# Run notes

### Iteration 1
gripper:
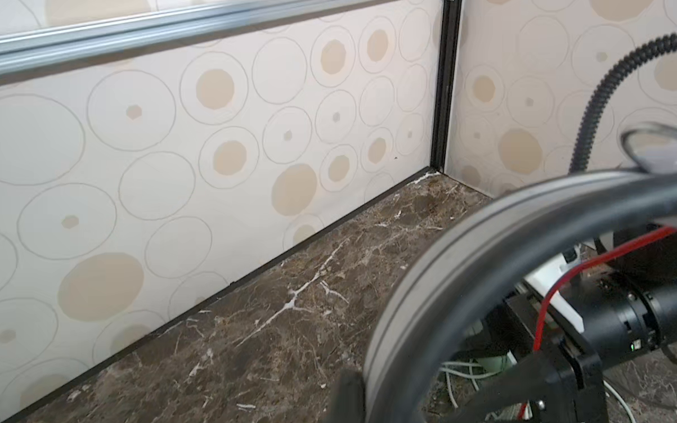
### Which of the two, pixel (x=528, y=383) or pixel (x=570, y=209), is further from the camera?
pixel (x=528, y=383)

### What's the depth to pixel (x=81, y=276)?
about 57.0 centimeters

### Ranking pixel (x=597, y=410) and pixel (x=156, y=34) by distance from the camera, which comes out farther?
pixel (x=156, y=34)


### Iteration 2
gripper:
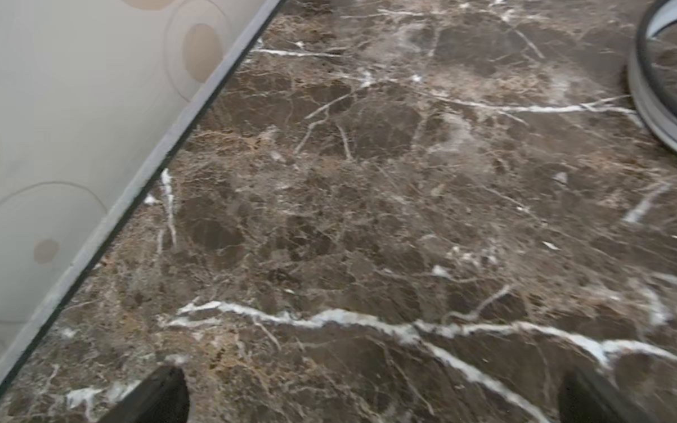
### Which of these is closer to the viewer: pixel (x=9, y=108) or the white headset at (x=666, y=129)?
the white headset at (x=666, y=129)

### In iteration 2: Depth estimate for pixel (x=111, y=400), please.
about 23.6 centimeters

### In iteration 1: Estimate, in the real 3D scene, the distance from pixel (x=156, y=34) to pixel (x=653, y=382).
about 78.1 centimeters

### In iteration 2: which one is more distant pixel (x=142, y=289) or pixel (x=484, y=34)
pixel (x=484, y=34)

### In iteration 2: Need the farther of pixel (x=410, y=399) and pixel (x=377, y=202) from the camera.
pixel (x=377, y=202)

